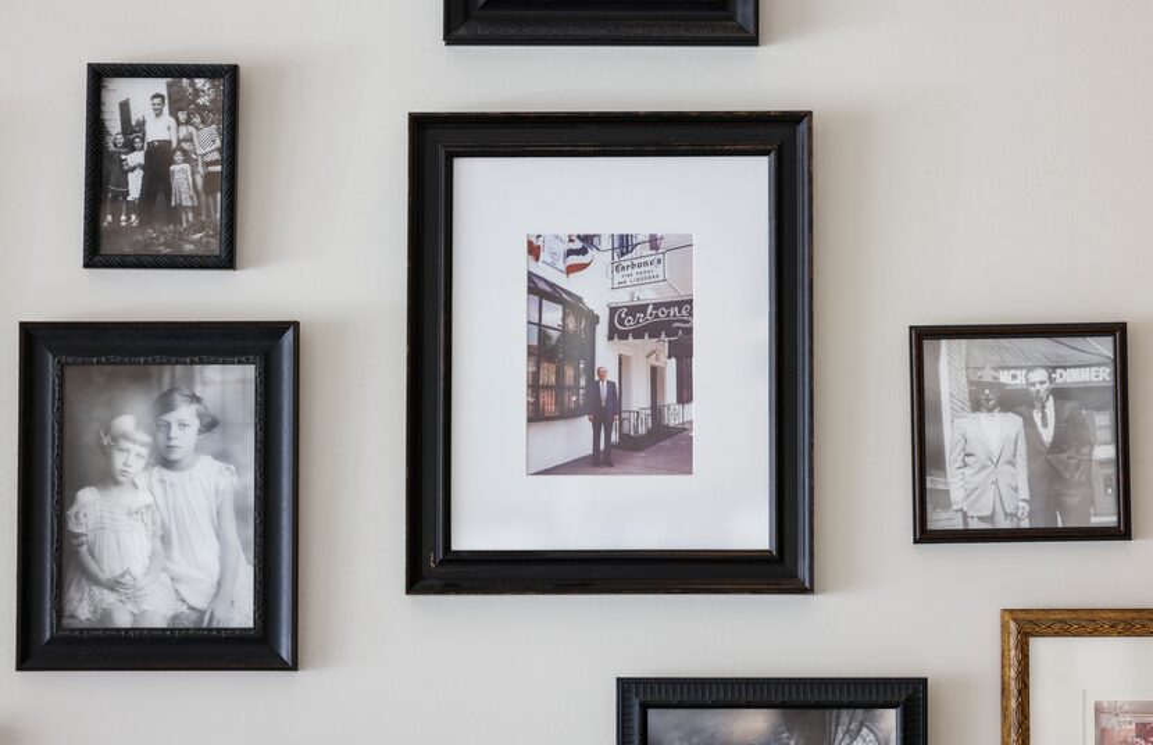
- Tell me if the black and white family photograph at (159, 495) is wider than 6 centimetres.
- Yes
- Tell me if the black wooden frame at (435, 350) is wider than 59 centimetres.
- No
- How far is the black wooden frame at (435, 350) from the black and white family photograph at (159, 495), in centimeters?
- About 19.6 centimetres
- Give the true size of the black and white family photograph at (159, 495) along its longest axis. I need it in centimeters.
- About 16.4 centimetres
